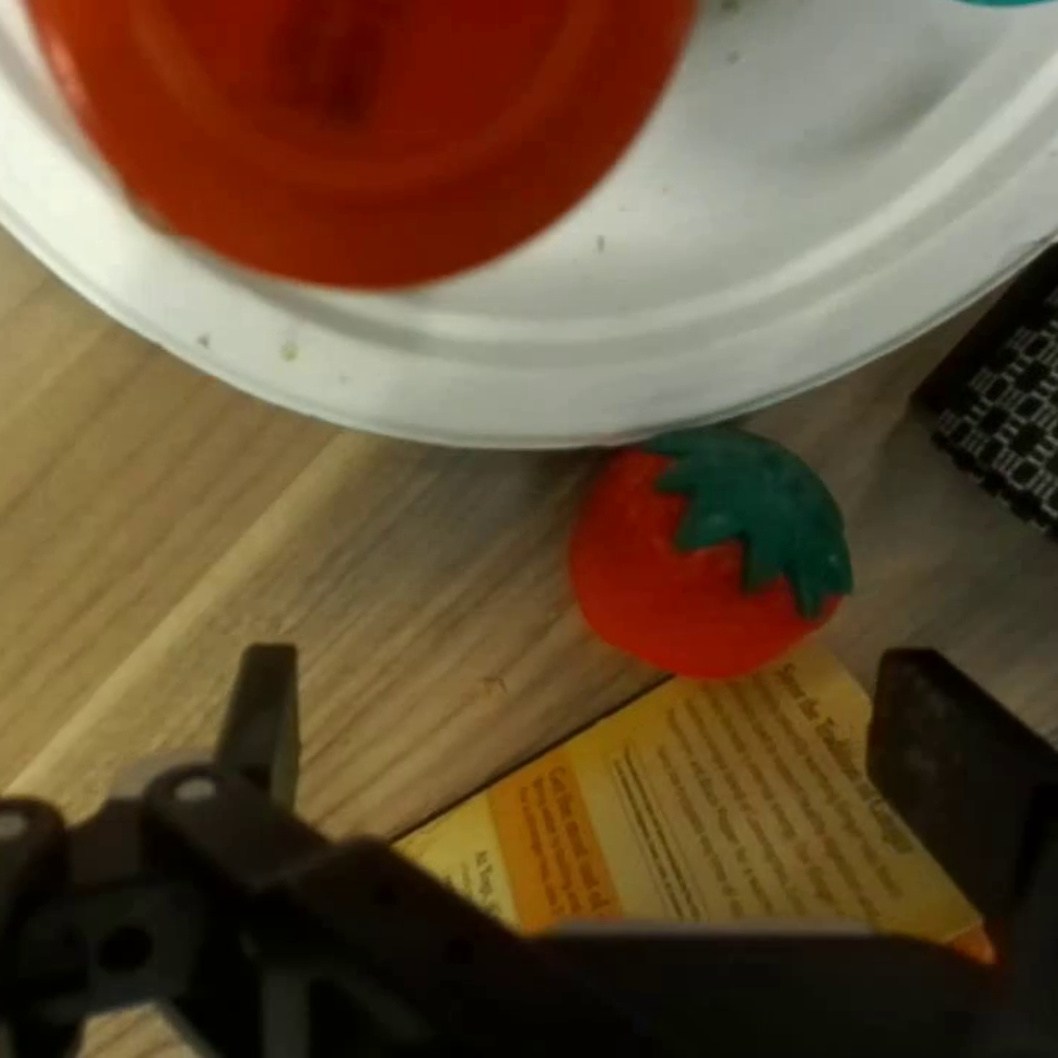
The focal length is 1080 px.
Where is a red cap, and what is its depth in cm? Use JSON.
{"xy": [351, 137], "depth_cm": 6.9}
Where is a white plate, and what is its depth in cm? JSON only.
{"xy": [886, 137], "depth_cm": 17.1}
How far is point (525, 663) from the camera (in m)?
0.225
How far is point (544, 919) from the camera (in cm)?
20.0
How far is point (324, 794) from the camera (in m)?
0.238
